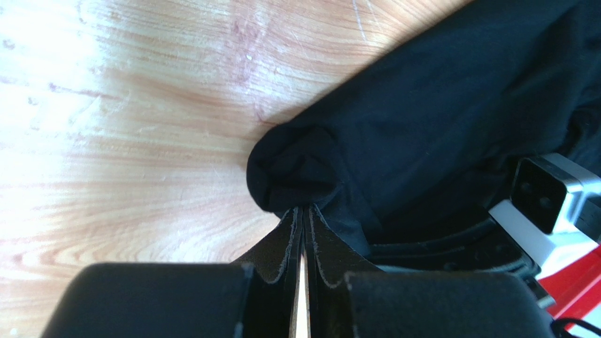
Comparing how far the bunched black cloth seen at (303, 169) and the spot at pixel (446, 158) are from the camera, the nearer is the bunched black cloth seen at (303, 169).
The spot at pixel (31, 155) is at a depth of 11.3 cm.
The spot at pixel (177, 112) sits 12.7 cm from the camera.
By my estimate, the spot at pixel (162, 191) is 14.4 cm from the camera.
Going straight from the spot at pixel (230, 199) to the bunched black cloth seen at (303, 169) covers 4.3 cm.
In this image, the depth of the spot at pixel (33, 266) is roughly 13.7 cm.
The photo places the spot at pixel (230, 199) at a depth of 16.4 cm.
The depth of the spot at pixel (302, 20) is 12.9 cm.
